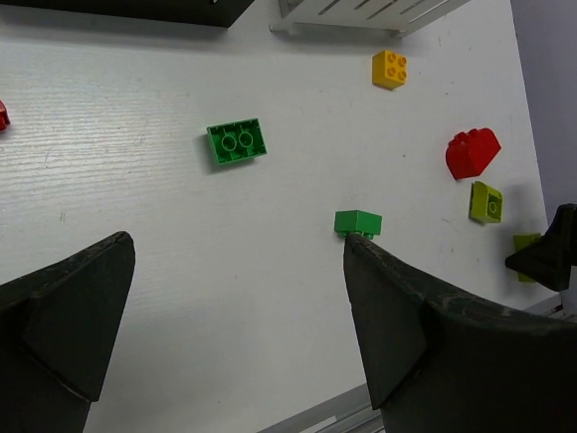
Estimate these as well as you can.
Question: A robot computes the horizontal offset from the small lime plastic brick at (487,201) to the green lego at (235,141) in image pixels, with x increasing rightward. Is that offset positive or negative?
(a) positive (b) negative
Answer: b

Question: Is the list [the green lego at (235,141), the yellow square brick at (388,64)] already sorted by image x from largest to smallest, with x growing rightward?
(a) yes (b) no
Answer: b

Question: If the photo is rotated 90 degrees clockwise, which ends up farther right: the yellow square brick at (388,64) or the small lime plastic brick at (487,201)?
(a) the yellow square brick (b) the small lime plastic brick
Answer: a

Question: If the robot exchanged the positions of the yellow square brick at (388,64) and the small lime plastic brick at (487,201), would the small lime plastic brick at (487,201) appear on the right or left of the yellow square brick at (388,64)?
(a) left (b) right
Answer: a

